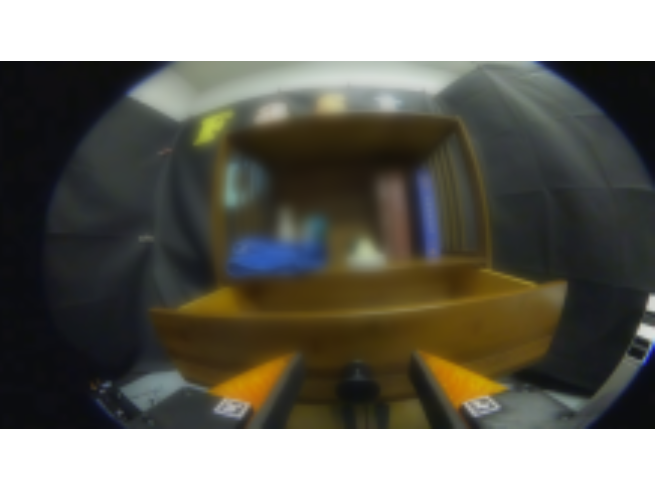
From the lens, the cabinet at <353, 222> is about 71.8 cm away.
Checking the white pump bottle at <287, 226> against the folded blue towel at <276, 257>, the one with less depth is the folded blue towel.
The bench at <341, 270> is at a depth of 38.6 cm.
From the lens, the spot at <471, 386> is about 6.5 cm away.
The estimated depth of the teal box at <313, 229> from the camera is 61.9 cm.
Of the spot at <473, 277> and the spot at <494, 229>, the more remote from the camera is the spot at <494, 229>.
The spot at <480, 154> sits 83.9 cm from the camera.
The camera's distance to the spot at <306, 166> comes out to 70.4 cm.
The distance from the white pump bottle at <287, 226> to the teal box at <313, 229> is 7.9 cm.
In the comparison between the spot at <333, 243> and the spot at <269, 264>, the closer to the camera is the spot at <269, 264>.
